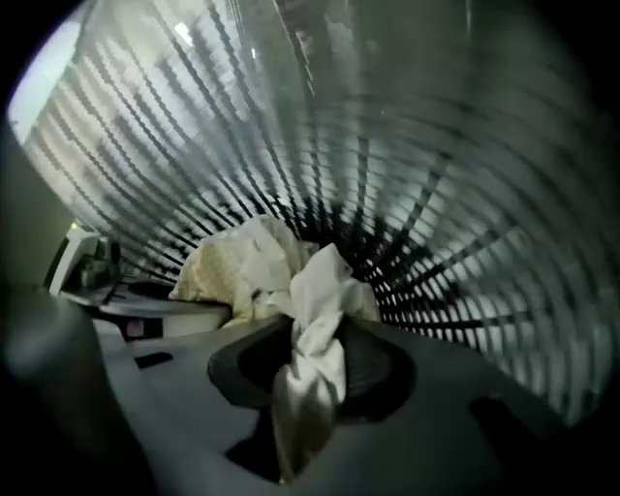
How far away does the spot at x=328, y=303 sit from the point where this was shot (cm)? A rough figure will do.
10 cm
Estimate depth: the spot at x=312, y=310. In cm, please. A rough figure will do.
9 cm
